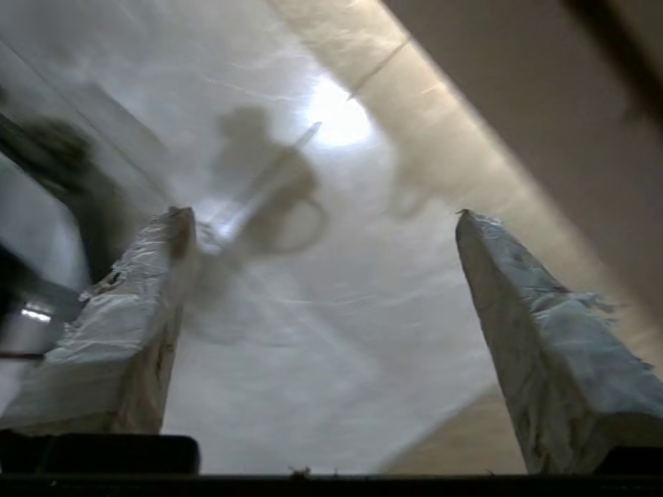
Operator: What's nearer the camera in this picture, the surface at (x=338, y=41) or the surface at (x=443, y=261)? Reply in plain English.
Robot: That would be the surface at (x=338, y=41).
Operator: Does the surface at (x=50, y=73) or the surface at (x=67, y=248) sit farther from the camera? Reply in plain English.
Robot: I think the surface at (x=50, y=73).
Operator: I'm wondering how far the surface at (x=67, y=248) is from the surface at (x=443, y=261). Use metres. Reply in plain English.
Robot: Looks like 0.539 m.
Operator: The surface at (x=248, y=292) is how far from the surface at (x=50, y=73) (metres)? Reply in plain English.
Robot: Best guess: 0.454 m.
Operator: How far is the surface at (x=135, y=112) away from the surface at (x=199, y=125) (metres)? Reply in plain English.
Robot: I get 0.099 m.
Operator: Depth to the surface at (x=135, y=112), please. Use metres. Reply in plain English.
Robot: Depth: 0.650 m.
